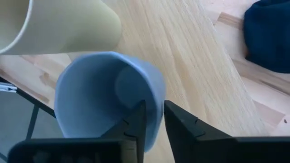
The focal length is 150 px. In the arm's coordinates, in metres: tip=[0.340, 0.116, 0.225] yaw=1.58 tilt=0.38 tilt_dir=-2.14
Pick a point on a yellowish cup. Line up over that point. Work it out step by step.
Yellowish cup: pixel (63, 22)
Where the gripper would land: (174, 85)
Error right in the image: about -0.062 m
Error up in the image: about 0.060 m
Image right, in the arm's axes = (cos(yaw), sin(yaw)) = (cos(1.58), sin(1.58)) = (-0.009, 1.000)
Image up, in the arm's axes = (-sin(yaw), cos(yaw)) = (-1.000, -0.009)
Move = error right * image right + error up * image up = -0.062 * (-0.009, 1.000) + 0.060 * (-1.000, -0.009) = (-0.059, -0.063) m
Goal = tip + move = (0.340, 0.116) + (-0.059, -0.063) = (0.281, 0.053) m
Length of the move = sqrt((-0.059)^2 + (-0.063)^2) = 0.086 m
Already lined up (within 0.02 m)? 0.086 >= 0.02, so no
